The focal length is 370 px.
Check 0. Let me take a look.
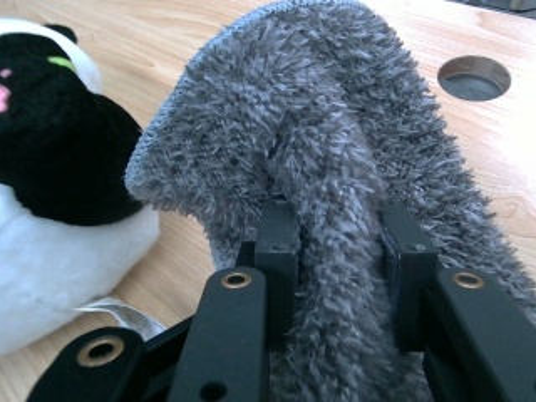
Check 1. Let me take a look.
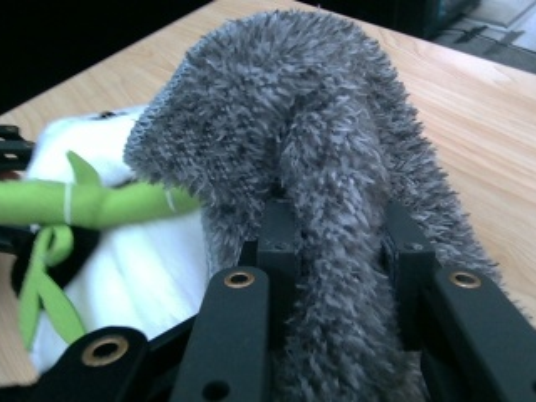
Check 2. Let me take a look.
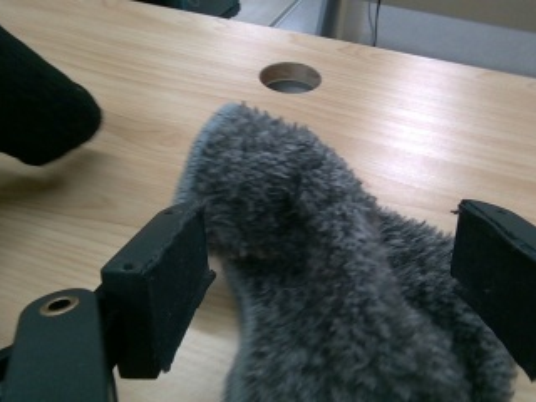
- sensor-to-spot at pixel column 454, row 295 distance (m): 0.116
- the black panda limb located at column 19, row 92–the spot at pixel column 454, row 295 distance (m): 0.195
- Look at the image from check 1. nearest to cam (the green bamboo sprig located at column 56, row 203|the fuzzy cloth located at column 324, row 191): fuzzy cloth
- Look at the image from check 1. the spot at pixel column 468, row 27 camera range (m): 1.453
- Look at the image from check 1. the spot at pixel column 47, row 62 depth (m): 0.584
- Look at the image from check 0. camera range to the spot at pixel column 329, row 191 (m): 0.081
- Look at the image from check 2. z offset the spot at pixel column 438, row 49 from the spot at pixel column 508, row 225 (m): 1.419
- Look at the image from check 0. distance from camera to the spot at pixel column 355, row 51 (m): 0.094
